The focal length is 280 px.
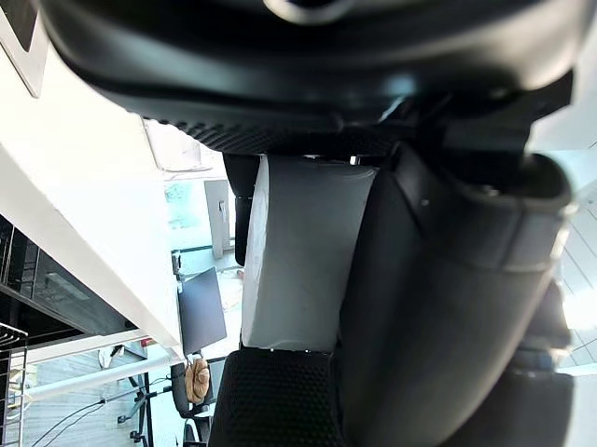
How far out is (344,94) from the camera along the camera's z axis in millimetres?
47

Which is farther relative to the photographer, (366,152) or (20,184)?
(20,184)

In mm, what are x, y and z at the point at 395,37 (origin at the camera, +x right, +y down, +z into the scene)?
(12, -29, 40)

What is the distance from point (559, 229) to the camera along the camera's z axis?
4.3 cm

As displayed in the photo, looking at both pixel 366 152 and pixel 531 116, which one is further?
pixel 366 152

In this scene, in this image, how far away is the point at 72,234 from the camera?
273mm

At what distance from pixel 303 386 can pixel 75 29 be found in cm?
8.5

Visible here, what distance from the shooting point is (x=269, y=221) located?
0.07 meters

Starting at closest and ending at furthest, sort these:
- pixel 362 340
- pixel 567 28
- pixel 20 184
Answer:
pixel 567 28, pixel 362 340, pixel 20 184

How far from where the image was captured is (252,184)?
0.378 feet

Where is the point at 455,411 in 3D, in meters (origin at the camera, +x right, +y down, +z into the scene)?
(0.029, 0.035, 0.056)

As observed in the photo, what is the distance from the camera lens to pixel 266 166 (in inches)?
3.25

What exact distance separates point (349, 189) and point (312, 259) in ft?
0.07

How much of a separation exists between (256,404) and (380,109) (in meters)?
0.07

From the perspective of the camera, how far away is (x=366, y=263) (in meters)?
0.06

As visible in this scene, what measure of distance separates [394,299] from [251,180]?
81 millimetres

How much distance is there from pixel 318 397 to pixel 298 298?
26mm

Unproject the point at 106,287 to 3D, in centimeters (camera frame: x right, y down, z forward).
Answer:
(-28.3, 7.0, 38.1)

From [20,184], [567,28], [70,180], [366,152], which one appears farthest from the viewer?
[70,180]

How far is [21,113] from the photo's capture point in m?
0.20

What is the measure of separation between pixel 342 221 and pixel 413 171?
3.1 cm

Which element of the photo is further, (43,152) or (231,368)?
(43,152)

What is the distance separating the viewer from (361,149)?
81mm
